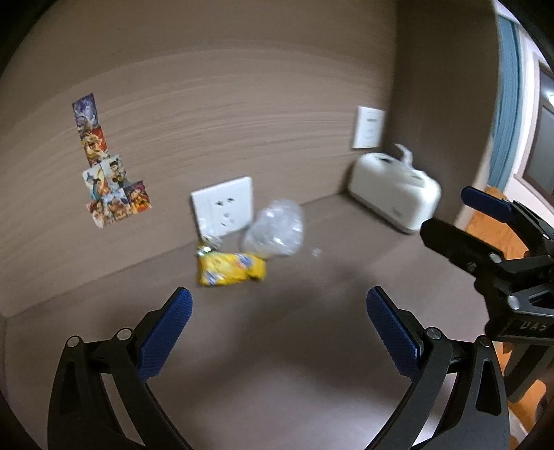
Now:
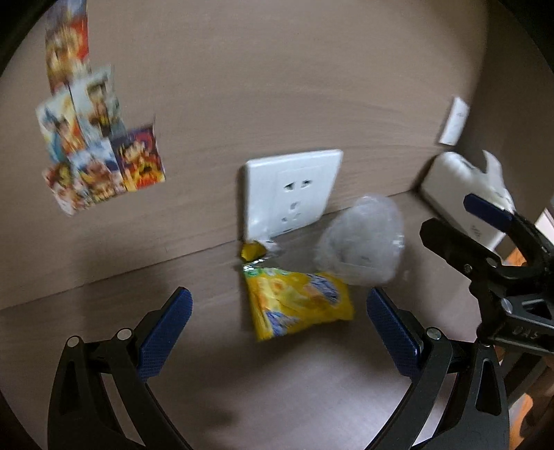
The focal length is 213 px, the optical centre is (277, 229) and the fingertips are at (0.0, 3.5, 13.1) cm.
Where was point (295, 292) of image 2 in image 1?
[226, 263]
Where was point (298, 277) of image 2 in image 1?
[230, 256]
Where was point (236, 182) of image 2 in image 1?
[189, 204]
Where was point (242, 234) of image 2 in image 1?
[200, 236]
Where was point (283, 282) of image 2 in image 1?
[219, 258]
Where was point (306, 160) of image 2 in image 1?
[226, 186]
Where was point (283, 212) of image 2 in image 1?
[220, 220]
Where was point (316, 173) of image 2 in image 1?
[236, 193]
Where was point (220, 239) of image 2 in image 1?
[186, 240]
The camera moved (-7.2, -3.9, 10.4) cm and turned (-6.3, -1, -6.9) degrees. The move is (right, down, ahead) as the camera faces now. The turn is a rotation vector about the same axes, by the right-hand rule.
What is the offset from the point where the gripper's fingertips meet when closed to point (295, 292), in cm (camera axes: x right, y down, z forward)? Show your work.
In image 1: (226, 263)
Lens distortion: small
Corrected for the turn = (226, 263) rotated by (6.3, 1, 6.9) degrees = (228, 233)
Shift in x = 228 - 295 = -67 px
Pixels from centre = 228 - 277 = -49 px
Depth = (focal length * move right - pixels from centre * move ahead) / shift = (213 * (-7.2) - (-49) * 10.4) / (-67) = (-1533.6 - (-509.6)) / (-67) = -1024 / (-67) = 15.3 cm
Right of the camera = (x - centre x) * depth / focal length = (295 - 277) * 15.3 / 213 = 1.3 cm
Down from the camera = (y - centre y) * depth / focal length = (292 - 229) * 15.3 / 213 = 4.5 cm
Offset = (right, down, depth) - fingertips = (1.3, 4.5, 15.3) - (0.0, 3.5, 13.1) = (1.3, 1.0, 2.2) cm
Between the fingers? no
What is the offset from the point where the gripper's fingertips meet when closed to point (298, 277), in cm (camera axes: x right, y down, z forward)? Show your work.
In image 1: (230, 256)
Lens distortion: small
Corrected for the turn = (230, 256) rotated by (6.3, 1, 6.9) degrees = (233, 227)
Shift in x = 233 - 298 = -65 px
Pixels from centre = 233 - 277 = -44 px
Depth = (focal length * move right - pixels from centre * move ahead) / shift = (213 * (-7.2) - (-44) * 10.4) / (-65) = (-1533.6 - (-457.6)) / (-65) = -1076 / (-65) = 16.6 cm
Right of the camera = (x - centre x) * depth / focal length = (298 - 277) * 16.6 / 213 = 1.6 cm
Down from the camera = (y - centre y) * depth / focal length = (277 - 229) * 16.6 / 213 = 3.7 cm
Offset = (right, down, depth) - fingertips = (1.6, 3.7, 16.6) - (0.0, 3.5, 13.1) = (1.6, 0.2, 3.5) cm
Between the fingers? no
